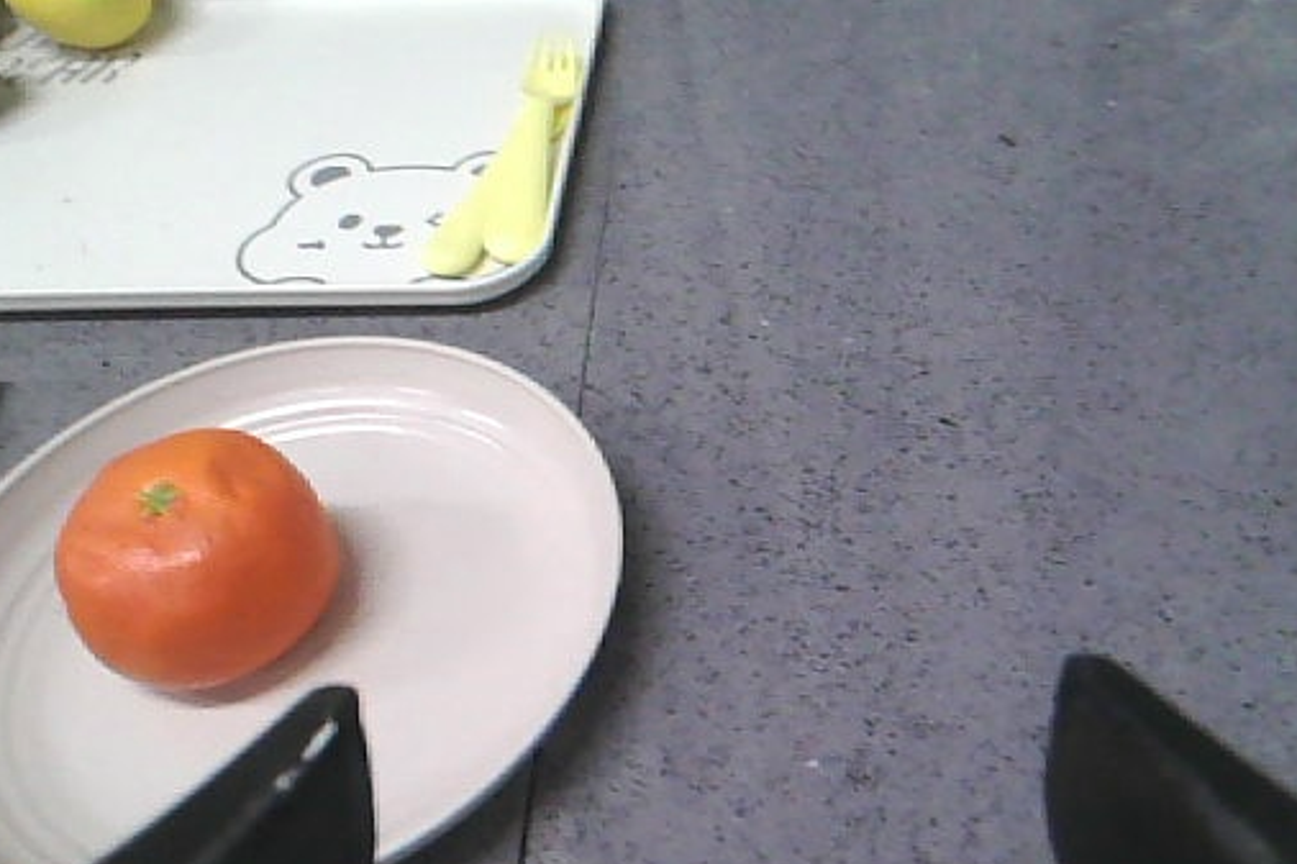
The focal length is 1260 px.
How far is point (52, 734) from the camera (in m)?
0.345
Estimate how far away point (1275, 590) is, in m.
0.352
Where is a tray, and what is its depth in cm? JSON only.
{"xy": [260, 155], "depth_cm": 55.7}
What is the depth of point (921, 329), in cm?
44.5
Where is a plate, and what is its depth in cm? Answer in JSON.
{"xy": [465, 488], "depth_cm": 39.8}
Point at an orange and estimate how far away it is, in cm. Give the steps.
Pixel: (198, 557)
Opposite edges: (139, 447), (250, 670)
Size in pixels = sqrt((250 - 139)^2 + (670 - 447)^2) = 249 px
Actual size: about 6.9 cm
Distance from the camera = focal length * actual size / size in pixels = 1260 * 6.9 / 249 = 34.9 cm
